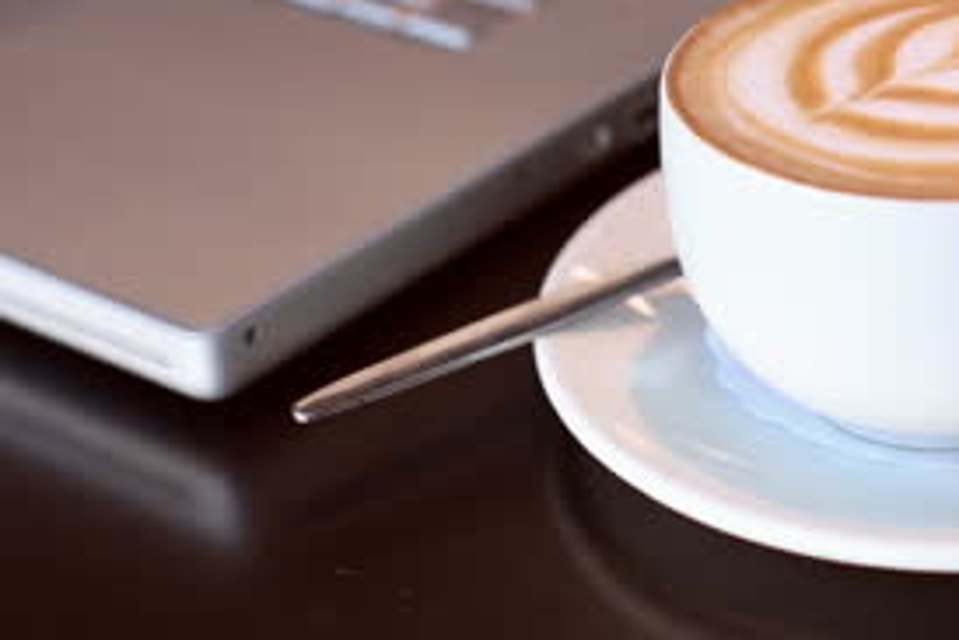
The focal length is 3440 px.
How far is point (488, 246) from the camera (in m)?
0.701
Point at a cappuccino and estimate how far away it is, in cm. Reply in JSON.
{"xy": [946, 85], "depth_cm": 61.0}
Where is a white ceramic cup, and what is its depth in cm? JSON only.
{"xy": [957, 295], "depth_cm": 57.4}
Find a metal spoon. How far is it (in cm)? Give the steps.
Position in the image: (474, 344)
Endpoints: (292, 414), (677, 267)
Apparent size = sqrt((677 - 292)^2 + (414 - 267)^2) = 412 px
Actual size ≈ 7.6 cm
Distance = focal length * actual size / apparent size = 3440 * 7.6 / 412 = 63.5 cm
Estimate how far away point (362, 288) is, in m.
0.669
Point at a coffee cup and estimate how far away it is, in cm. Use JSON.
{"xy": [950, 197], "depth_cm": 56.8}
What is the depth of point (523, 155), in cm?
70.6
